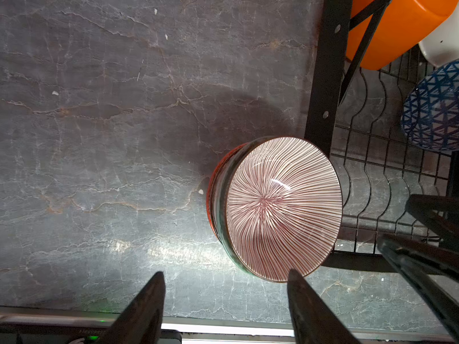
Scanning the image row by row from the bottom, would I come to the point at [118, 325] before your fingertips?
Yes.

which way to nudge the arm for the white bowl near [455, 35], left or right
The white bowl near [455, 35]? right.

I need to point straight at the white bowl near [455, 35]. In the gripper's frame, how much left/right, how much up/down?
Shift 12.0 in right and 4.8 in up.

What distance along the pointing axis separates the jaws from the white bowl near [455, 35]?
The white bowl near [455, 35]: 9.5 in.

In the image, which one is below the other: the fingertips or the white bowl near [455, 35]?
The fingertips appear below the white bowl near [455, 35] in the image.

